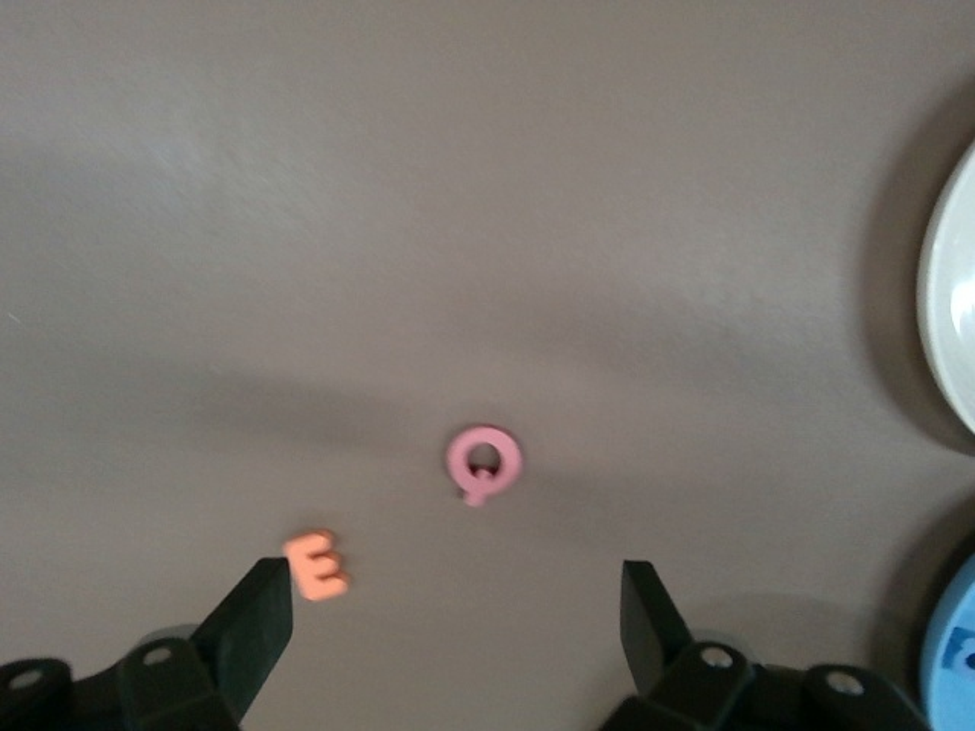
How far should the fingers shift up or down, in the wrist frame, to be in line with the plate at pixel (946, 277)? (Unit: inches) Count up as positive. -> +3.8
Give the lateral move that would center the gripper on the plate at pixel (946, 277). (Unit: inches) Positive means right. -> +8.4
Please estimate how far the plate at pixel (946, 277) lies ahead of the gripper tips along its pointing axis. (Unit: inches) -> 4.2
